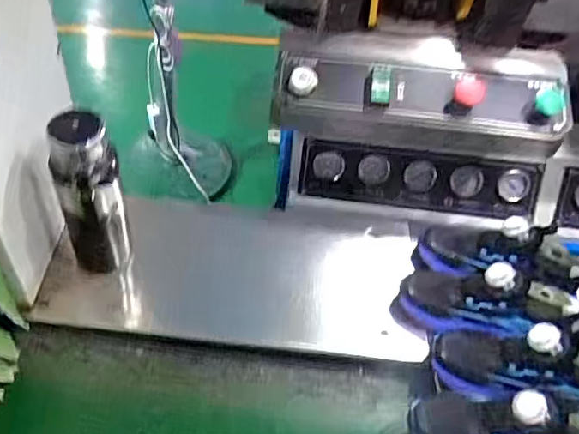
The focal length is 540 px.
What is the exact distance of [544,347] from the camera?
629 mm

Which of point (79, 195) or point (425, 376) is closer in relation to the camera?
point (79, 195)

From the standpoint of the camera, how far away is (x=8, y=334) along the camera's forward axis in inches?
25.20

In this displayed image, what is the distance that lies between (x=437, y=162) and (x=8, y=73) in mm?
694

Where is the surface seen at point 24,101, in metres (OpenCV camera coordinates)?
(-0.328, -0.143, 0.630)

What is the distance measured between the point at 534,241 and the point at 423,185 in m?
0.270

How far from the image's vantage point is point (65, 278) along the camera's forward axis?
72.5cm

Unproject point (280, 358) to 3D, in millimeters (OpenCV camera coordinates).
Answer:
(-13, 183, 712)

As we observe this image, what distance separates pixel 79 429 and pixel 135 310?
0.166 metres

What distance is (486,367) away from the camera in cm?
66.9

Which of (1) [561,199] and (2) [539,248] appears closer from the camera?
(2) [539,248]

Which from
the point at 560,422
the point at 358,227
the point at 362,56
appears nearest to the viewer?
the point at 560,422

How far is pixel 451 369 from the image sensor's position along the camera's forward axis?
2.218ft

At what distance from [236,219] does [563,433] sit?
505 millimetres

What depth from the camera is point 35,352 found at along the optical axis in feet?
2.202

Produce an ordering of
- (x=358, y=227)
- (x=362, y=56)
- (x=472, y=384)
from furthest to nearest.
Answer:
(x=358, y=227) > (x=362, y=56) > (x=472, y=384)

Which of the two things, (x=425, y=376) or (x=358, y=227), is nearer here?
(x=425, y=376)

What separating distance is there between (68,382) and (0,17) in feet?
1.470

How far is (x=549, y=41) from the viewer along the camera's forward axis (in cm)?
88.7

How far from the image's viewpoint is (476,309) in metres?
0.711

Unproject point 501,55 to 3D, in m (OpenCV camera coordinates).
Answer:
(0.306, -0.237, 0.824)

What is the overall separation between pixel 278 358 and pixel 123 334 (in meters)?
0.207

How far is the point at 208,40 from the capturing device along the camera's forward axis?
2335mm
